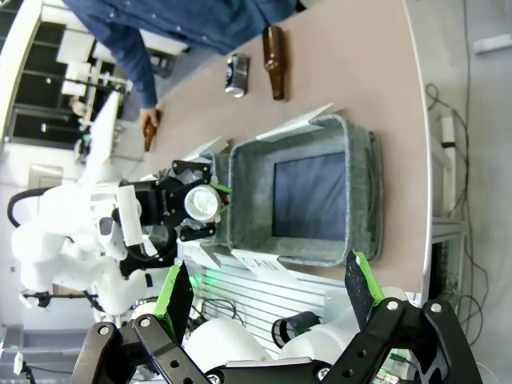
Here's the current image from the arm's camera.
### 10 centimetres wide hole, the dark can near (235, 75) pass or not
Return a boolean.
true

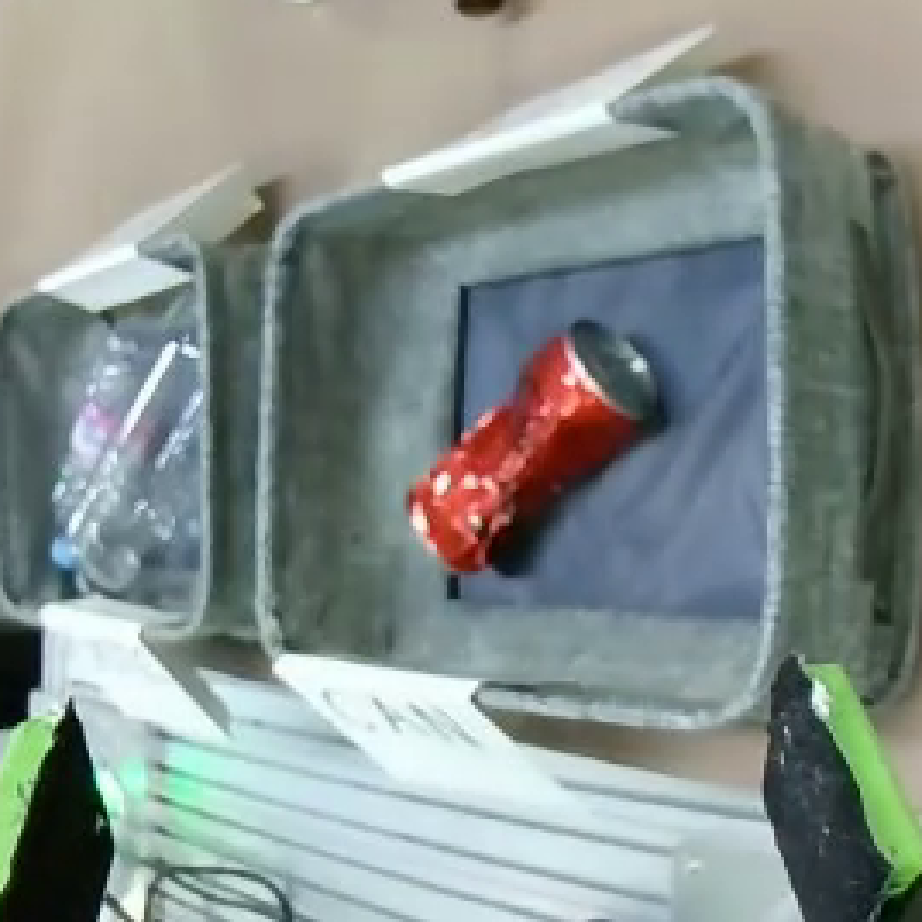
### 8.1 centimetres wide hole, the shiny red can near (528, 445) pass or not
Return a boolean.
true

